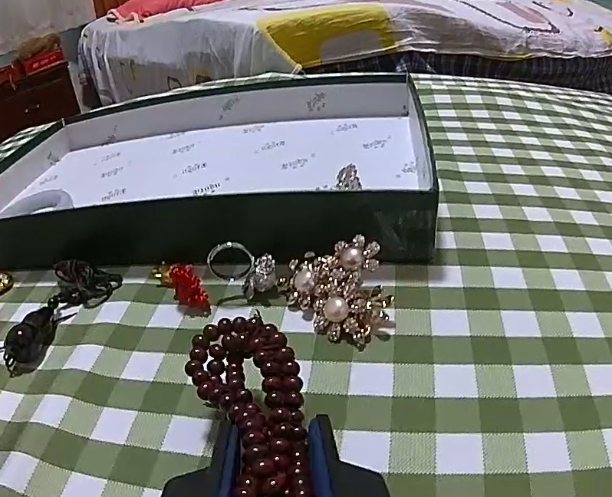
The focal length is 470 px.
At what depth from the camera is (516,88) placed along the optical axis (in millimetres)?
526

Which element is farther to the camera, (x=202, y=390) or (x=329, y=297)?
(x=329, y=297)

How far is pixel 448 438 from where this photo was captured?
0.424 feet

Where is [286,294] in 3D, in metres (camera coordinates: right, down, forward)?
(-0.008, 0.019, 0.196)

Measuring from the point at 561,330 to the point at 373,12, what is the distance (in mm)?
637

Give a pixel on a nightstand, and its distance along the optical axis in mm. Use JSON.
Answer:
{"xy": [29, 94], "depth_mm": 1863}

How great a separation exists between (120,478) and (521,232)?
8.16 inches

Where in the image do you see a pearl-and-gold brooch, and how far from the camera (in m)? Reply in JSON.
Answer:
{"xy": [340, 290], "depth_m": 0.175}

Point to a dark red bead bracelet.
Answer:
(259, 409)

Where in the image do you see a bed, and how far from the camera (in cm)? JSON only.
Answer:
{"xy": [363, 18], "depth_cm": 65.3}

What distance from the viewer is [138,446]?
0.14 metres

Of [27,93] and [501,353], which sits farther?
[27,93]

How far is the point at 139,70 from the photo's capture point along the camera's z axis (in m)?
1.19

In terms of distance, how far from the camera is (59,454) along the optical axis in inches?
5.26

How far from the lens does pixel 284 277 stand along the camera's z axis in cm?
20.6

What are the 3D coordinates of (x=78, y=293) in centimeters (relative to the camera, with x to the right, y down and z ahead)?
(-11.0, 1.9, 20.8)

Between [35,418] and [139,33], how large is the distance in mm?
1239

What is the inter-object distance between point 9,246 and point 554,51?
42.23 inches

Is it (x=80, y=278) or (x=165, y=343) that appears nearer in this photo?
(x=165, y=343)

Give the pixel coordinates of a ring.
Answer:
[228, 259]

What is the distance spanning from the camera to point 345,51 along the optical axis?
65.8 cm

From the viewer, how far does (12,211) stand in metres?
0.30
